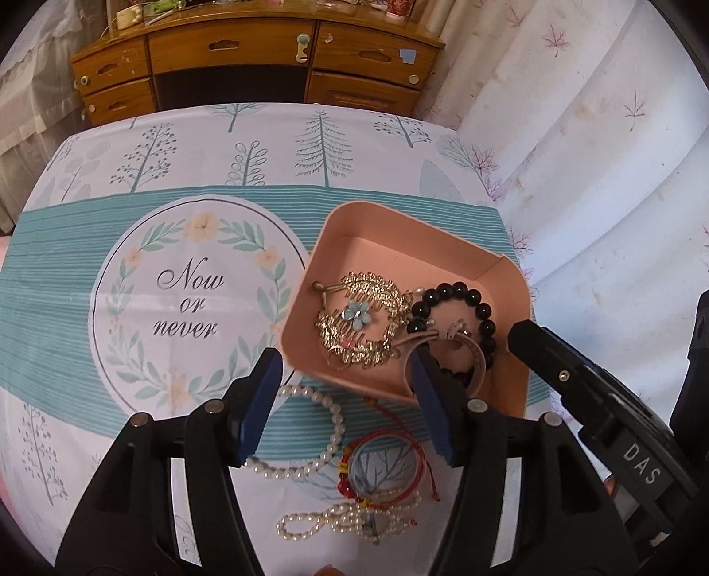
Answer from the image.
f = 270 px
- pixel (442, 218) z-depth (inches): 10.7
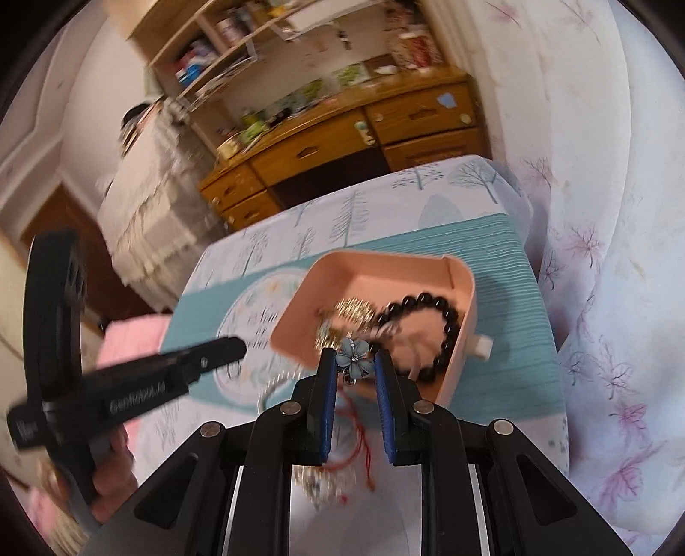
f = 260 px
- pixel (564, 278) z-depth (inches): 15.6
